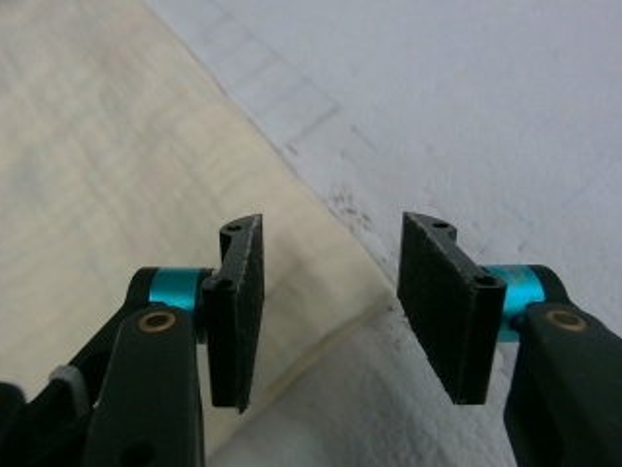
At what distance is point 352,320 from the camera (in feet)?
0.391

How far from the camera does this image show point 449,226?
9.2 cm

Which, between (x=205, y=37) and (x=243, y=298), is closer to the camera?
(x=243, y=298)

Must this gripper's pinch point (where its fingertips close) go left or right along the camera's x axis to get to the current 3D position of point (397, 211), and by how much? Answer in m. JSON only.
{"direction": "right", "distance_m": 0.024}

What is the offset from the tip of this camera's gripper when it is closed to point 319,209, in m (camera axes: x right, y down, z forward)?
(0.000, -0.014, 0.024)

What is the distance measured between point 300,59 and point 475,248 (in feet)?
0.328

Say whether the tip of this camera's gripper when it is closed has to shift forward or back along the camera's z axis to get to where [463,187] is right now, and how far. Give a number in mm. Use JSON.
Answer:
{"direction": "forward", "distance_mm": 19}

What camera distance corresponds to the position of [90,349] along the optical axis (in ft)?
0.220

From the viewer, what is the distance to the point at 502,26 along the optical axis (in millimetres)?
157

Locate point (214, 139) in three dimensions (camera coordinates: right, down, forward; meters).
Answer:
(-0.036, -0.035, 0.157)

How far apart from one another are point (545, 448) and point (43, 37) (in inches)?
10.16

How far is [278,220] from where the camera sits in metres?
0.137

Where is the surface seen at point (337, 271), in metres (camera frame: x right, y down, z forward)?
(0.008, 0.011, 0.126)

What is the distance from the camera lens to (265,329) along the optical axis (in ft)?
0.401

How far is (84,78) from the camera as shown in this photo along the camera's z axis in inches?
7.33

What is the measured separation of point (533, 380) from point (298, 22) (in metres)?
0.162

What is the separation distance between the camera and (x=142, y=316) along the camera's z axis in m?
0.068

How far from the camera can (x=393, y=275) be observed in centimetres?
12.3

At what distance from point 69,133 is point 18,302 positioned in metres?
0.074

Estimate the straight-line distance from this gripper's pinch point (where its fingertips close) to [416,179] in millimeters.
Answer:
44

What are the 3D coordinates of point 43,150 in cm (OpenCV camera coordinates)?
(-11.2, -3.5, 17.0)

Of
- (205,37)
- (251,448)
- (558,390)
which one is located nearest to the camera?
(558,390)

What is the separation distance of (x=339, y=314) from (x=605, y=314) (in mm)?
67

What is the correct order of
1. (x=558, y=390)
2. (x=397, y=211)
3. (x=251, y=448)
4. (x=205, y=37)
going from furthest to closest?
(x=205, y=37)
(x=397, y=211)
(x=251, y=448)
(x=558, y=390)

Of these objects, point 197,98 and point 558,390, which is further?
point 197,98

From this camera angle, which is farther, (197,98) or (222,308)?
(197,98)

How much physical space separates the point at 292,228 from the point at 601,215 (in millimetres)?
88
